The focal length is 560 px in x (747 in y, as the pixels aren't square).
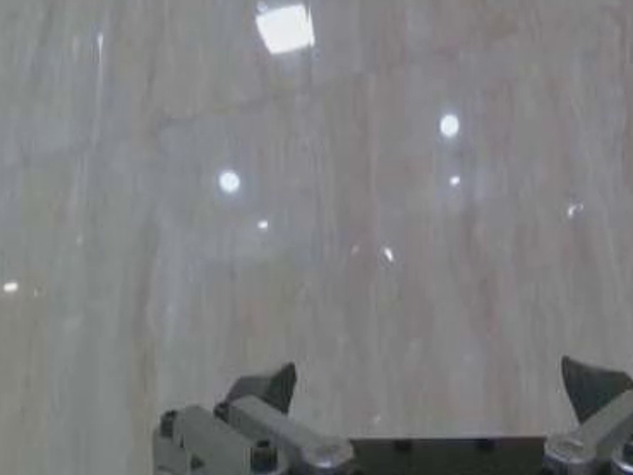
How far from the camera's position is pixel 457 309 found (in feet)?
1.719

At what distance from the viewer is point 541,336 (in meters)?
0.491

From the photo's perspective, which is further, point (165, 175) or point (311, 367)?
point (165, 175)

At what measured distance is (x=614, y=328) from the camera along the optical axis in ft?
1.551

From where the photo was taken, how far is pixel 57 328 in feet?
2.109

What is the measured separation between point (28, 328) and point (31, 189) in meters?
0.147

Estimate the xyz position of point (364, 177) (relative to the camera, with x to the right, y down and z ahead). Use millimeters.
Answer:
(56, -50, 609)

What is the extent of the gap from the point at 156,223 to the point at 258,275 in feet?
0.456

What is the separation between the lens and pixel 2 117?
2.630 ft

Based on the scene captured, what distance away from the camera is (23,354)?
2.107 feet

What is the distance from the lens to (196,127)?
701 mm

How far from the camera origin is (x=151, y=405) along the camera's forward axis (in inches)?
22.80

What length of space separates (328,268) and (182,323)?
0.514ft

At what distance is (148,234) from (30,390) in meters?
0.164

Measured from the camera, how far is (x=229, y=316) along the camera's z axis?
1.938ft

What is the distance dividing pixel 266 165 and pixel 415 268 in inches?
8.02

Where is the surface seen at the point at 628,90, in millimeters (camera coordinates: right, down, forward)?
(345, -122, 555)

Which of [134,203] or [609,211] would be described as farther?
[134,203]

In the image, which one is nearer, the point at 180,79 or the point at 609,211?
the point at 609,211

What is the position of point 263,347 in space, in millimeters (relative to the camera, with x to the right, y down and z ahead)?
(-49, 82, 569)

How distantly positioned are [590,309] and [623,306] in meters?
0.031
